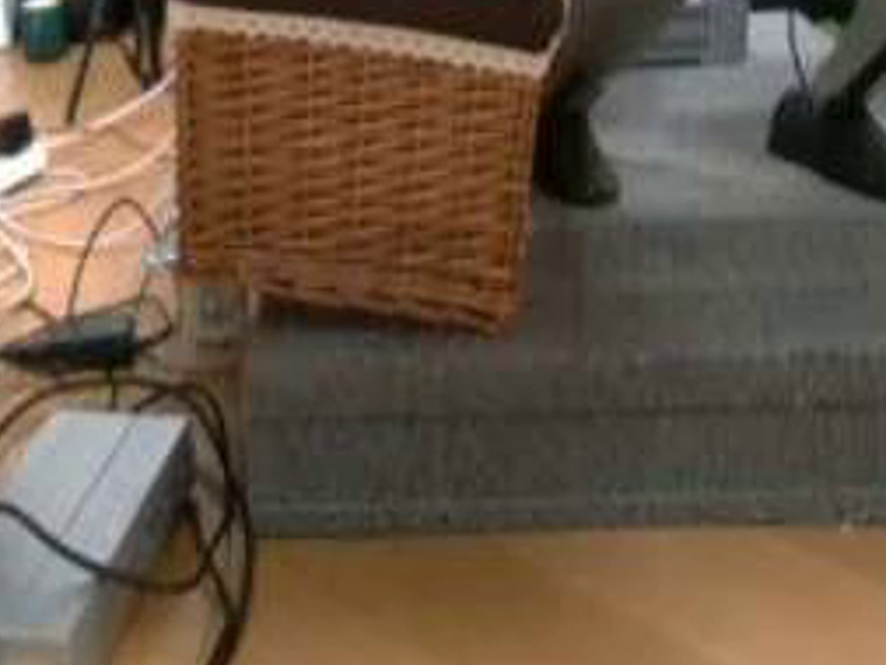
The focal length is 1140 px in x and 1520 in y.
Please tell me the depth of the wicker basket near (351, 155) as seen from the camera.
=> 36.5 in
